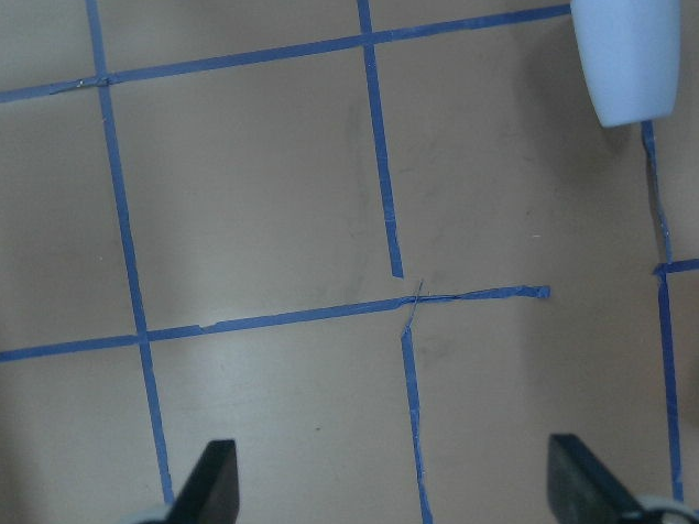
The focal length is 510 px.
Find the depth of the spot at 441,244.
Approximately 0.465 m.
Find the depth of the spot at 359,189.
Approximately 0.464 m.
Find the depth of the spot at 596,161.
Approximately 0.459 m.
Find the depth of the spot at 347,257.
Approximately 0.468 m.
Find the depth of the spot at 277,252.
Approximately 0.470 m.
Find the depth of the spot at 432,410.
Approximately 0.475 m.
